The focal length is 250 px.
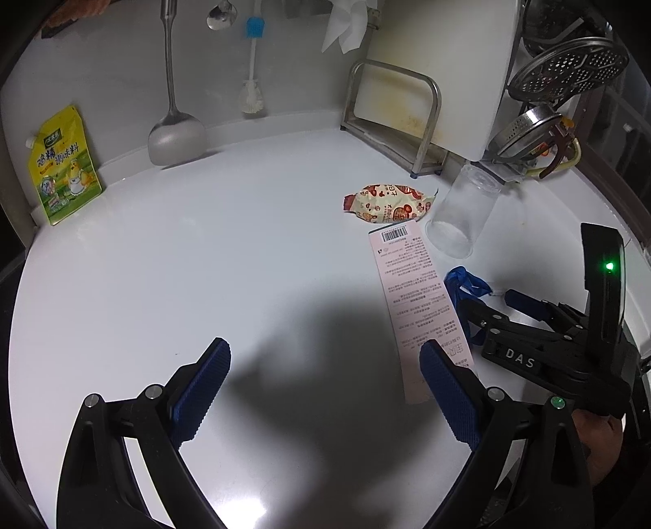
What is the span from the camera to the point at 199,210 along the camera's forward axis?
0.261 metres

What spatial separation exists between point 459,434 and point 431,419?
109 mm

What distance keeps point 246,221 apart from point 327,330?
0.148m

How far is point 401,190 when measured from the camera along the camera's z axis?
0.272m

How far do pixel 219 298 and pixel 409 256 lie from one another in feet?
0.572

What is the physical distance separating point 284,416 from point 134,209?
0.310 m

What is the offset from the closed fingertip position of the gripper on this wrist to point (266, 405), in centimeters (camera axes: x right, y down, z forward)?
(-4.0, 5.6, 1.9)

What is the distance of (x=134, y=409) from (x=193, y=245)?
202 mm

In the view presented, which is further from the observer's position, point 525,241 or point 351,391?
point 525,241

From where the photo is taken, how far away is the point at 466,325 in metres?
0.190

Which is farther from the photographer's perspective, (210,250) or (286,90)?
(286,90)

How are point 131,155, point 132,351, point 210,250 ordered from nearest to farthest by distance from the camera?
point 132,351 < point 210,250 < point 131,155

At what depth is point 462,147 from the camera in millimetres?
279

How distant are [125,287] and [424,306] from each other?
0.905 feet

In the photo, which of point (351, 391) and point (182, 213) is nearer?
point (351, 391)

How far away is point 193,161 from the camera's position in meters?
0.335

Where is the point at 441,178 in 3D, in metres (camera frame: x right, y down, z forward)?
(0.206, -0.165, 0.386)

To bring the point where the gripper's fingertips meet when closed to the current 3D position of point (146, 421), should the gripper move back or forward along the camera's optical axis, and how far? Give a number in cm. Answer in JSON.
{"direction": "back", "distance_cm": 8.2}

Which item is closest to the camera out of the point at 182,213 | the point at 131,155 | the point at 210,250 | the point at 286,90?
the point at 210,250

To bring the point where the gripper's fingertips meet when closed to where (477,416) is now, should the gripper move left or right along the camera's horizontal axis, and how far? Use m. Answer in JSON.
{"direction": "right", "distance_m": 0.048}

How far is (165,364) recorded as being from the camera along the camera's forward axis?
0.500 ft

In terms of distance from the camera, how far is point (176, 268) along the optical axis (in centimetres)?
20.7

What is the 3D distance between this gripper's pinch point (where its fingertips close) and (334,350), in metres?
0.057

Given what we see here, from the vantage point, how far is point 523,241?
1.029ft

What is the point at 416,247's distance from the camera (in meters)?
0.225

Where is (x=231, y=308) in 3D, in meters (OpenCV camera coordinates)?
(-0.076, 0.029, 0.192)

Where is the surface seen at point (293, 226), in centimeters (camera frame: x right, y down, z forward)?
(-3.4, -4.9, 26.0)
